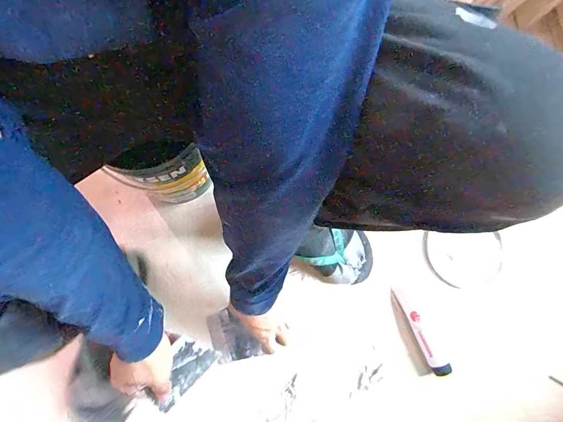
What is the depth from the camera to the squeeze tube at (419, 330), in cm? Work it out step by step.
Edges: (398, 286), (443, 376)
Real size across the view ≈ 17.9 cm
Size in the image = sqrt((443 - 398)^2 + (376 - 286)^2) = 101 px
Focal length ≈ 340 px
Distance from the camera = focal length * real size / size in the image = 340 * 17.9 / 101 = 60.3 cm
